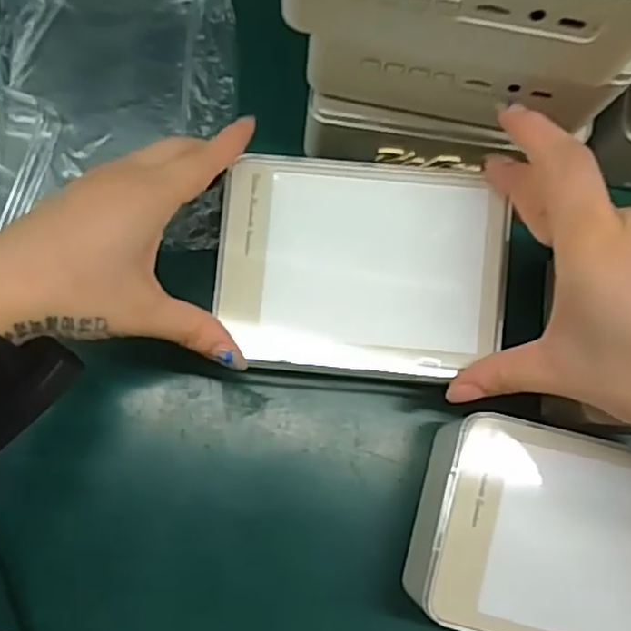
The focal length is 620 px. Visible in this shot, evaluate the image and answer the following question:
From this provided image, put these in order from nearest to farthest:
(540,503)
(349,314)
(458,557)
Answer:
(458,557), (540,503), (349,314)

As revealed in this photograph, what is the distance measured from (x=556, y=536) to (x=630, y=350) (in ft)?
0.44

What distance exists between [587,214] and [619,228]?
12 mm

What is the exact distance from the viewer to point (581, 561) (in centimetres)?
32.8

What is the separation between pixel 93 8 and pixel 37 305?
9.34 inches

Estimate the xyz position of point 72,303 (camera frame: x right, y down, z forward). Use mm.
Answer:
(-101, -3, 247)

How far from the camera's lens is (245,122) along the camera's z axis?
320mm

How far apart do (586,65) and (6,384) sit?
0.27 metres

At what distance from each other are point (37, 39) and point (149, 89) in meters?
0.07

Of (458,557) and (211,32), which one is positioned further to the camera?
(211,32)

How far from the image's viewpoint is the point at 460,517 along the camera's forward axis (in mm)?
299

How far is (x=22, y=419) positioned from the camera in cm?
27.2

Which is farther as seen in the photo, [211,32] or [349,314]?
[349,314]

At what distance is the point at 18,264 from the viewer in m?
0.24

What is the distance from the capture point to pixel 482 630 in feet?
0.94

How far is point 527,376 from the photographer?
28.5cm

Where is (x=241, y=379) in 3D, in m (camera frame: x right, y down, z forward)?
(-0.046, 0.040, 0.357)

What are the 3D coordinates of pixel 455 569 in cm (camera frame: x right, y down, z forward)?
(6.4, 12.3, 29.1)

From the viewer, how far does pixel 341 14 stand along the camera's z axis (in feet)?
0.89

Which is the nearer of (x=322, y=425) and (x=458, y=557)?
(x=458, y=557)

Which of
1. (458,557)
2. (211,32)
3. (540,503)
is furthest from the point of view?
(211,32)

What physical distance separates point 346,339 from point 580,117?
19.0cm

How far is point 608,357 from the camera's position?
25.6 centimetres
